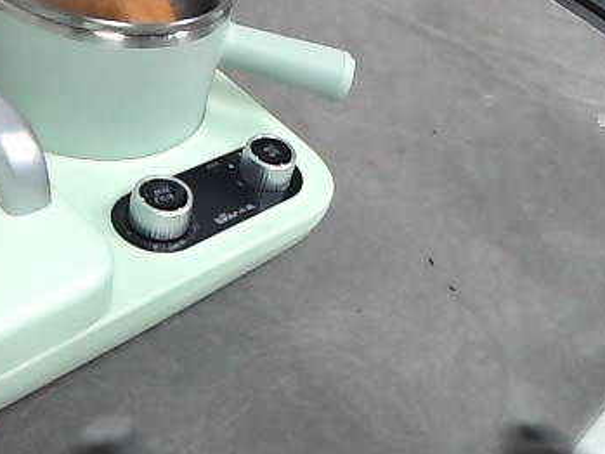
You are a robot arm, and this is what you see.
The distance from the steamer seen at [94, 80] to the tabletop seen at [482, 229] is 0.326 meters.
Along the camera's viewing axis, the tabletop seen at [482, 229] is 0.615 meters out.
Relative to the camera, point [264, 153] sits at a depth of 0.487 meters.
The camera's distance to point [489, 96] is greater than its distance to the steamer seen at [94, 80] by 0.342 meters.
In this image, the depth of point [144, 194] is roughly 0.430 meters.
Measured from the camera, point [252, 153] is 0.478 meters away.
